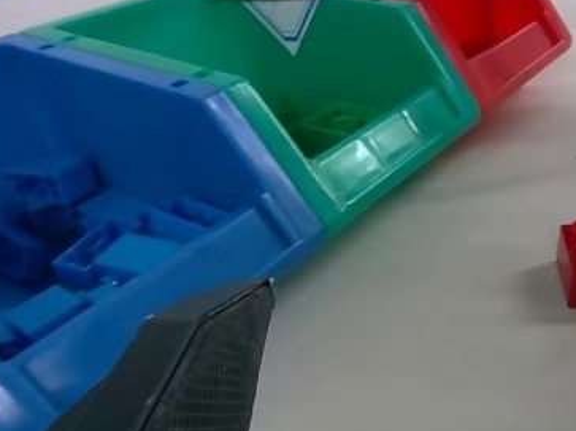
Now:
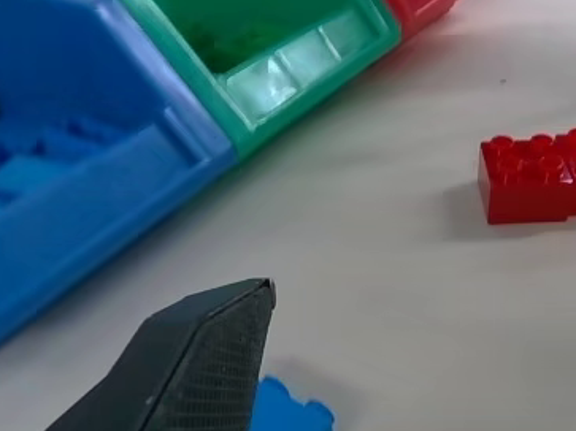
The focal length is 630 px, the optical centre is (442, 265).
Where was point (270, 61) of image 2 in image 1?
[359, 144]
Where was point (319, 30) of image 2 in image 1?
[404, 113]
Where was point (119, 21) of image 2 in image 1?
[226, 112]
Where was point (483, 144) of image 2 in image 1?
[563, 227]
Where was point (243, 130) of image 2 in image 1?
[333, 211]
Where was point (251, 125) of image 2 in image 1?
[341, 207]
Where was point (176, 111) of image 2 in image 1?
[274, 196]
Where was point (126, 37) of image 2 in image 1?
[231, 127]
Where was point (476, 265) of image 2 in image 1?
[558, 350]
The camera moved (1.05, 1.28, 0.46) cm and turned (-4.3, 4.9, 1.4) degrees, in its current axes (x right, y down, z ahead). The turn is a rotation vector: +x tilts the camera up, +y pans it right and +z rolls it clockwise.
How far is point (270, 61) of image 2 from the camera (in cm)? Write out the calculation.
In image 1: (359, 144)
Lens distortion: small
With the camera's turn undone = (359, 144) rotated by (4.3, -4.9, -1.4) degrees = (298, 95)
Disparity in y = 95 - 61 = 34 px
Pixels from centre = 95 - 265 = -170 px
Depth = (focal length * move down - pixels from centre * move ahead) / disparity = (630 * 1.28 - (-170) * 0.46) / 34 = (806.4 - (-78.2)) / 34 = 884.6 / 34 = 26.0 cm
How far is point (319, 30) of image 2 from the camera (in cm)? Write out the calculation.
In image 1: (404, 113)
Lens distortion: small
With the camera's turn undone = (404, 113) rotated by (4.3, -4.9, -1.4) degrees = (344, 62)
Disparity in y = 62 - 30 = 32 px
Pixels from centre = 62 - 265 = -203 px
Depth = (focal length * move down - pixels from centre * move ahead) / disparity = (630 * 1.28 - (-203) * 0.46) / 32 = (806.4 - (-93.38)) / 32 = 899.78 / 32 = 28.1 cm
